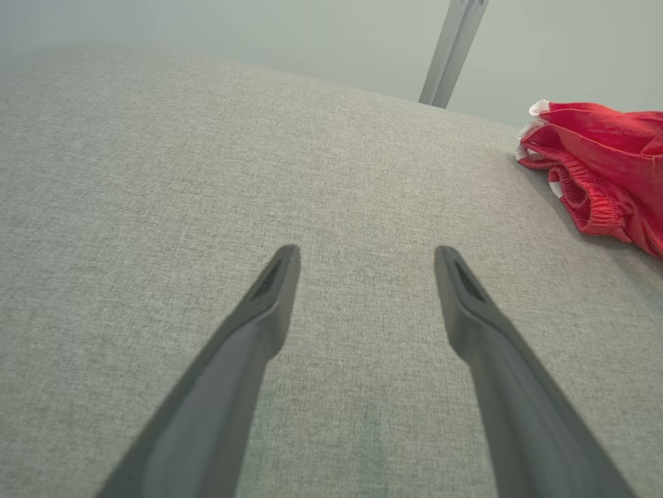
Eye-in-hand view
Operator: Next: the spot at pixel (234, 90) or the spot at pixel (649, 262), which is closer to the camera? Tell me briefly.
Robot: The spot at pixel (649, 262), it seems.
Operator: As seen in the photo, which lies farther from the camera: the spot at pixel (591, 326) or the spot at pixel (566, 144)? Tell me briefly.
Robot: The more distant is the spot at pixel (566, 144).
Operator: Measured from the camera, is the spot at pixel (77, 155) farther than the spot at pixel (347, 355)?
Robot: yes
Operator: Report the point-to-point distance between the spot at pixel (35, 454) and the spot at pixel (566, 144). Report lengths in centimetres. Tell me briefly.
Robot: The distance is about 36.6 centimeters.
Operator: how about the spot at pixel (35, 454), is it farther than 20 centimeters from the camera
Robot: no
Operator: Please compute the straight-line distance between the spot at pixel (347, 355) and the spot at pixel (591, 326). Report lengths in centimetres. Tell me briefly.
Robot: Roughly 15.2 centimeters in a straight line.
